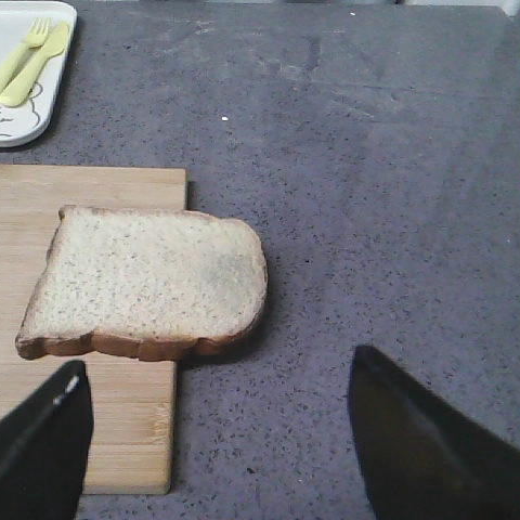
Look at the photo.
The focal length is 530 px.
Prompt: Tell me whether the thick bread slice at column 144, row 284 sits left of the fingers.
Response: yes

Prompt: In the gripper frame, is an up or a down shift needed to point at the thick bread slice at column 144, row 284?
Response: down

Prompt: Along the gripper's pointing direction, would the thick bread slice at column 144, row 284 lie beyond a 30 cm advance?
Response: no

